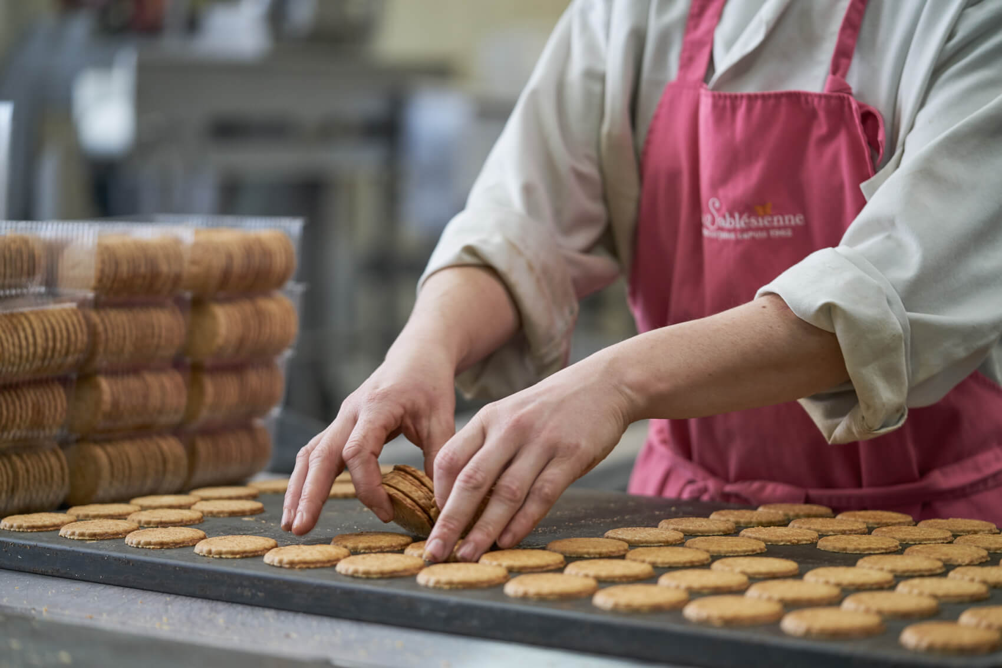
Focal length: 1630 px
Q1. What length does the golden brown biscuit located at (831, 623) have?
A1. 6.0 centimetres

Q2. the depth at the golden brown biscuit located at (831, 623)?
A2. 93.8 centimetres

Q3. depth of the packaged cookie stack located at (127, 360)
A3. 132.6 centimetres

